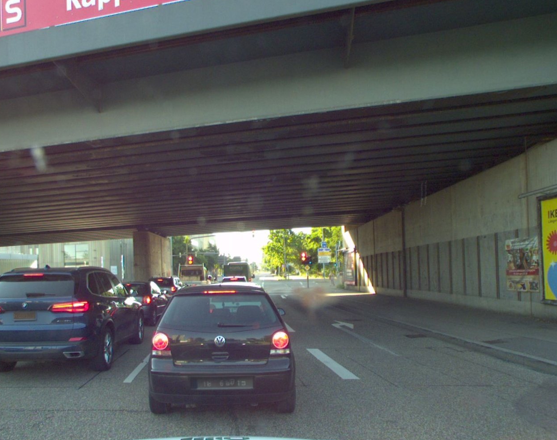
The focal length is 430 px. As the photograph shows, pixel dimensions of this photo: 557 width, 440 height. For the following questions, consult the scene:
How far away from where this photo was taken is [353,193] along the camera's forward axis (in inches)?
849

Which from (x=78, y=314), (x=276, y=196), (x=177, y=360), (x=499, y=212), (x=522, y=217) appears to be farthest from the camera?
(x=276, y=196)

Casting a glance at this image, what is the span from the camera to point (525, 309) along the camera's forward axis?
43.2 ft

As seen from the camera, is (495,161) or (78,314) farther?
(495,161)

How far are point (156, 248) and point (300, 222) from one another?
35.8 feet

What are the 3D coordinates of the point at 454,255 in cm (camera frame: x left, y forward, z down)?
(-644, 1754, 142)

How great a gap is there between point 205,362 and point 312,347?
5360 millimetres

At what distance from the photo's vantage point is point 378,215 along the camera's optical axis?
2848cm

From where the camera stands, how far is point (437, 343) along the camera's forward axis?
1001 centimetres

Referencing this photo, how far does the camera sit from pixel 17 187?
1497cm

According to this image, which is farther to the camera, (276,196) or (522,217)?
(276,196)

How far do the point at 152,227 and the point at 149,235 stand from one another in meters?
0.66

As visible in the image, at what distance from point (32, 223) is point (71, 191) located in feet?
33.2

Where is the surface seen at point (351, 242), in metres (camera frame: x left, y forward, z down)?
(-5.32, 34.42, 1.83)

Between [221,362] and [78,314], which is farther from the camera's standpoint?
[78,314]

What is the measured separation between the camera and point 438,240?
18.9 metres

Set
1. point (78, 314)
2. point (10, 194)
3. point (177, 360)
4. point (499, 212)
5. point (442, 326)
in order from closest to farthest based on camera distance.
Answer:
point (177, 360) < point (78, 314) < point (442, 326) < point (499, 212) < point (10, 194)

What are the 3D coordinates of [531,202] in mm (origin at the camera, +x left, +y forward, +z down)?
(-6658, 13069, -372)

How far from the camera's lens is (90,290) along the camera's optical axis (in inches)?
255

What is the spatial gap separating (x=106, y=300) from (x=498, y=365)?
22.0 feet

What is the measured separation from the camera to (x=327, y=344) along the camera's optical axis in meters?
9.64

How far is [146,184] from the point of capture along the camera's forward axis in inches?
627

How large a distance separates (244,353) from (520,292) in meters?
11.5
